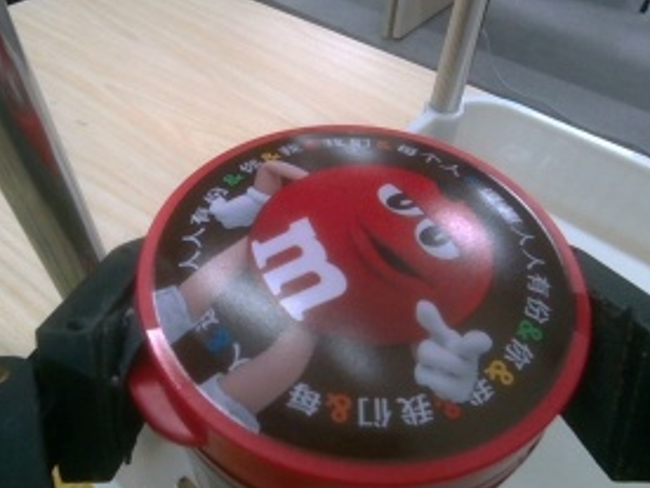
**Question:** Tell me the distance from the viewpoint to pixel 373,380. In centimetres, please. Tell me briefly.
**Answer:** I'd estimate 6.5 centimeters.

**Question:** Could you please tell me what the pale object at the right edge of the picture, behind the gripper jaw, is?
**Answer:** A white plastic bin or tray

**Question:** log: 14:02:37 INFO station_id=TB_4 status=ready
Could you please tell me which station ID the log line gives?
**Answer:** TB_4

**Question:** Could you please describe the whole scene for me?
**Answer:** A round container with a red-rimmed lid, showing a red M&M's character and Chinese text, sits between two black gripper jaws. Behind it are a light wood-grain surface, metal poles and a white plastic bin or tray. A grey floor is visible at the top.

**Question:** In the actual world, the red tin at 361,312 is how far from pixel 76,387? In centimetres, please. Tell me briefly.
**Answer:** Roughly 3.8 centimeters in a straight line.

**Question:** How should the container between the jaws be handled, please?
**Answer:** Grip its sides gently and keep it upright.

